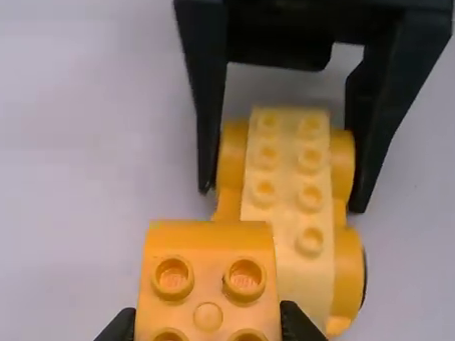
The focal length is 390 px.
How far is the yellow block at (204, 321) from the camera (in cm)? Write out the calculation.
Real size: about 3.2 cm
Opposite edges: (135, 321), (280, 321)
Size in the image = 280 - 135 = 145 px
Depth = focal length * real size / size in the image = 390 * 3.2 / 145 = 8.6 cm
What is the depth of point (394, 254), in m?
0.172
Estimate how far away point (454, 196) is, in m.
0.186
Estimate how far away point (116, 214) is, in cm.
19.2
